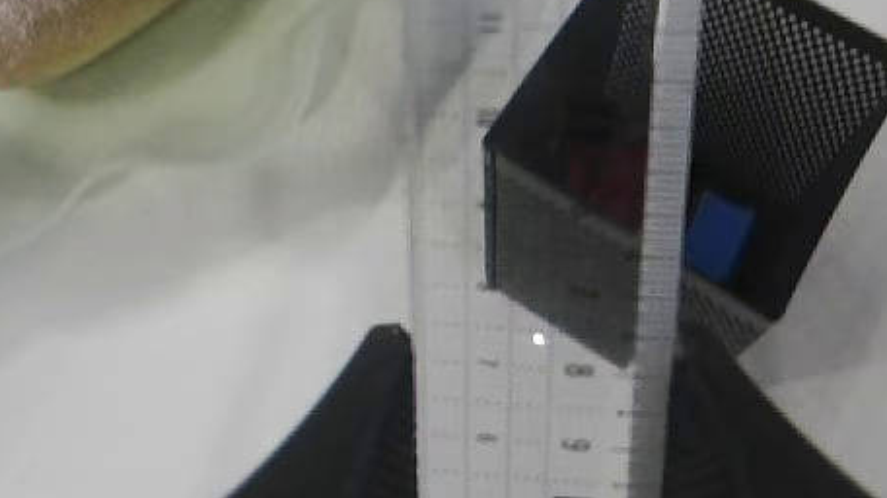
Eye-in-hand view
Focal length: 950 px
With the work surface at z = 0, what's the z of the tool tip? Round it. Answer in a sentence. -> The tips are 0.17 m up.
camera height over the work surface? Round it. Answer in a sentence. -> The camera is at 0.29 m.
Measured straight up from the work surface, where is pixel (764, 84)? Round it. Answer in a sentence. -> Its height is 0.07 m.
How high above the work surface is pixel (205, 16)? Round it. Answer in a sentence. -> It's 0.00 m up.
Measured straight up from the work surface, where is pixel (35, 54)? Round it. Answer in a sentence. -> Its height is 0.04 m.
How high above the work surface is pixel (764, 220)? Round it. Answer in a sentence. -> Its height is 0.02 m.
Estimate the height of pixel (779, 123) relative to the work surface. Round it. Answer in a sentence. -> It's 0.06 m up.
